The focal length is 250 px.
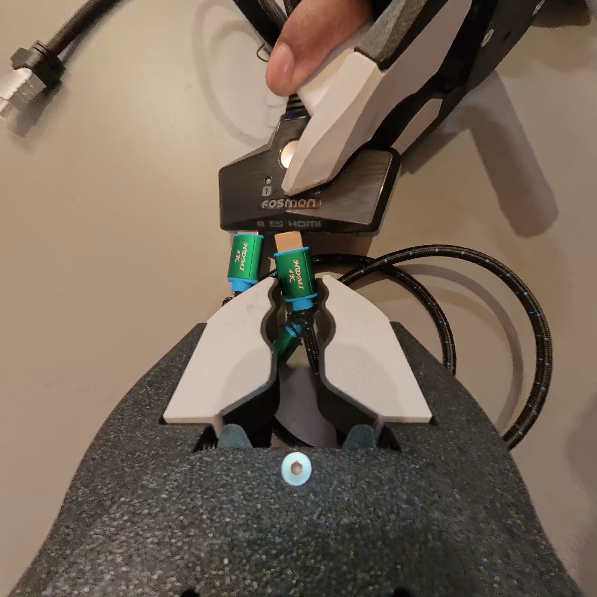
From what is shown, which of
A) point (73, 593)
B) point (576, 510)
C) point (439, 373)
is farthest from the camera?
point (576, 510)

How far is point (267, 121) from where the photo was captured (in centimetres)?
17.4

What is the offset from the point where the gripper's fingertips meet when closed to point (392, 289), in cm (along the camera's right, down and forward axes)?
(6.3, 0.4, 2.1)

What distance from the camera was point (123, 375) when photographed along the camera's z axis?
0.161m

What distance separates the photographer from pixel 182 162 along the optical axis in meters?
0.172

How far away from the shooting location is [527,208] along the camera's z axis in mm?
168

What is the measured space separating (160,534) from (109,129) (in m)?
0.231

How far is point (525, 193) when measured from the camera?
16.9 cm

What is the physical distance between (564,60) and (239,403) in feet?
0.988

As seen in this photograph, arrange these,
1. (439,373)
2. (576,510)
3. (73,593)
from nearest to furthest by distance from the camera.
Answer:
(73,593)
(439,373)
(576,510)

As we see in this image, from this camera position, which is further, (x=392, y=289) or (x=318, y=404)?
(x=392, y=289)

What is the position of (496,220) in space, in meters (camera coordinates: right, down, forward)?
(0.132, -0.052, 0.168)

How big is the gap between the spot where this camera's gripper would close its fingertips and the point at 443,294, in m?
0.099

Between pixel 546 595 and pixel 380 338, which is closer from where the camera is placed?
pixel 546 595

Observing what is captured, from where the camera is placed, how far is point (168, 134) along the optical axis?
0.174 m

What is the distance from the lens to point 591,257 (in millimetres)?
165

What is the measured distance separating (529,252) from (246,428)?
0.204 metres

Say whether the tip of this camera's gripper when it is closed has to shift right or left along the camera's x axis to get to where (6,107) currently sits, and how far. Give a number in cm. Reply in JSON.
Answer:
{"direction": "left", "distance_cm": 19.5}

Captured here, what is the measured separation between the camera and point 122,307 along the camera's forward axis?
0.540ft

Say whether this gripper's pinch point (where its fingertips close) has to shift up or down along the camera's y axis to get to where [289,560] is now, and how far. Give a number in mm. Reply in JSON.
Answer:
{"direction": "down", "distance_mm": 51}

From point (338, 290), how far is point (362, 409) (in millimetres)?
57

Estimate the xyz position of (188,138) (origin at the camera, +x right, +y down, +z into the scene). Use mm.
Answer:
(-76, -111, 173)

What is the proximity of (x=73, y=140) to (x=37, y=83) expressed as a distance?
0.041m

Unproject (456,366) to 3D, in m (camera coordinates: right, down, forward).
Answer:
(0.101, 0.043, 0.161)

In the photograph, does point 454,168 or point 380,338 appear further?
point 454,168

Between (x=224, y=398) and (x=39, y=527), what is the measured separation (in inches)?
7.85

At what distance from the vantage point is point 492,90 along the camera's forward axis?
17.5 cm
